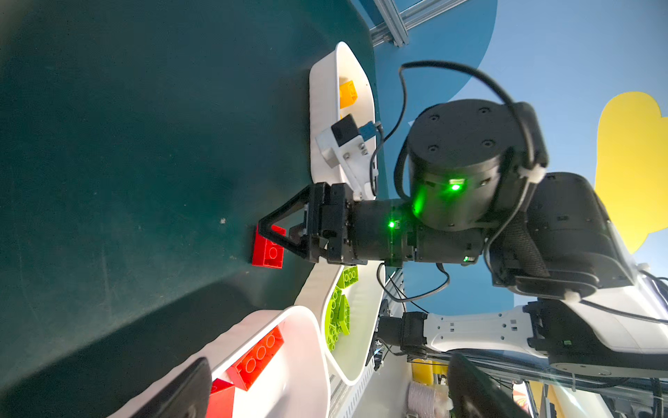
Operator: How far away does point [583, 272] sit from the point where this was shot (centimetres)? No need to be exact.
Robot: About 15 centimetres
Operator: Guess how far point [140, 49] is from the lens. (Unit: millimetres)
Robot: About 194 millimetres
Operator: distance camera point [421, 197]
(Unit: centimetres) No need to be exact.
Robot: About 16 centimetres
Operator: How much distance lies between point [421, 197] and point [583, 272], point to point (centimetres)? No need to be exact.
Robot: About 11 centimetres
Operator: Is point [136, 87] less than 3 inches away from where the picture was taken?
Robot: No
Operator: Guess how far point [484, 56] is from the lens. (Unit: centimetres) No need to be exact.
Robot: About 64 centimetres
